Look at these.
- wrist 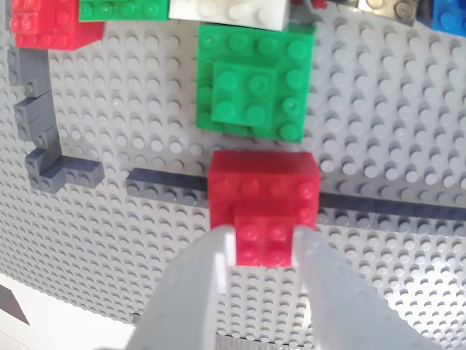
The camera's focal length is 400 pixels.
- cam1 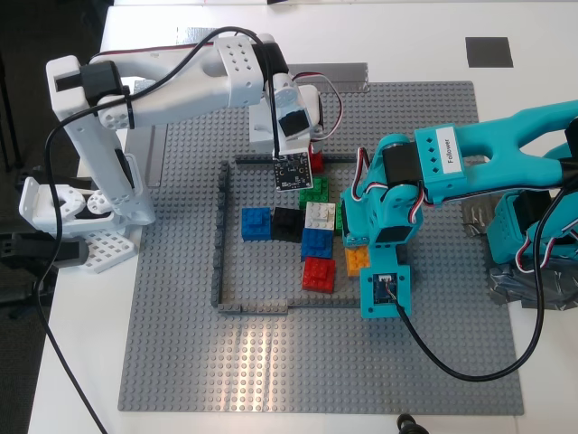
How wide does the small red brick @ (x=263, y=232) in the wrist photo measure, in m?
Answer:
approximately 0.034m
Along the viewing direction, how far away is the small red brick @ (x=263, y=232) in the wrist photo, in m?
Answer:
approximately 0.116m
